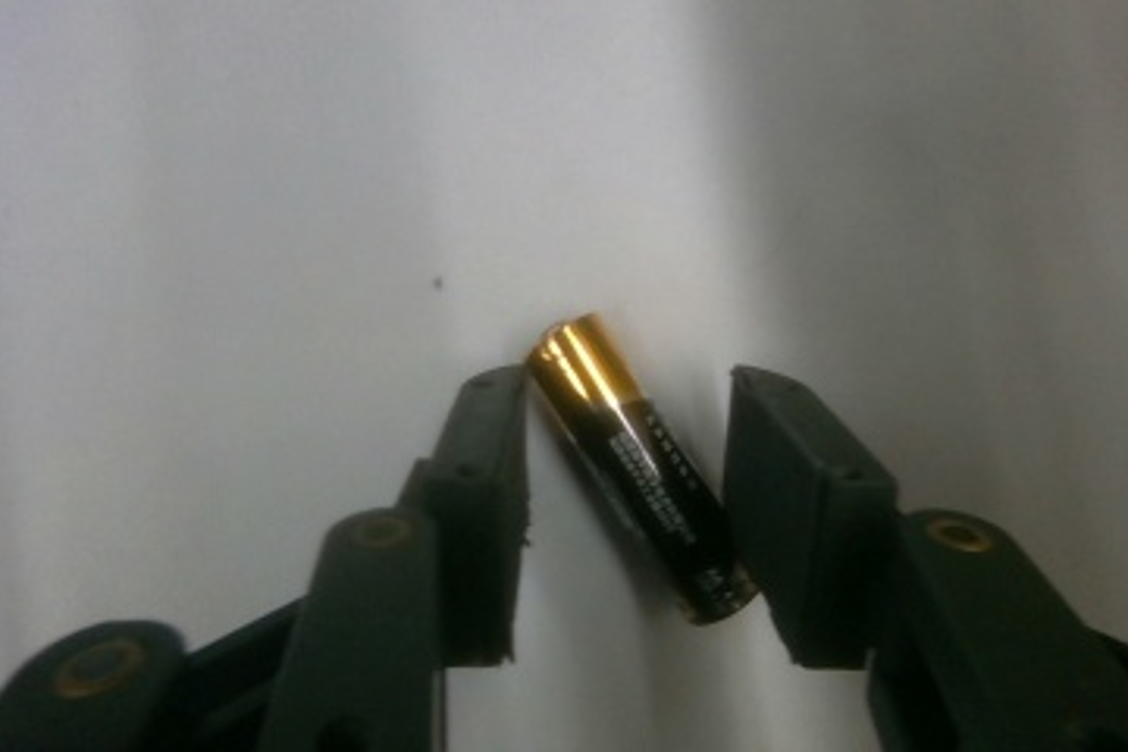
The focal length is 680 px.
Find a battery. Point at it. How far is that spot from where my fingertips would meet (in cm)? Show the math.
Where the fingertips would meet: at (619, 415), depth ~ 11.2 cm
Battery: at (640, 471), depth ~ 10.0 cm
Forward = object depth - fingertip depth = 10.0 - 11.2 = -1.2 cm
Right of the fingertips ~ 0.2 cm
Down from the fingertips ~ 0.8 cm
Straight-line distance = sqrt(forward**2 + right**2 + down**2) = sqrt((-1.2)**2 + 0.2**2 + 0.8**2) = 1.5 cm
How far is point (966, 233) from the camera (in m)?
0.12
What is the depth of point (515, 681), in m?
0.11
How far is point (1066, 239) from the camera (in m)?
0.12
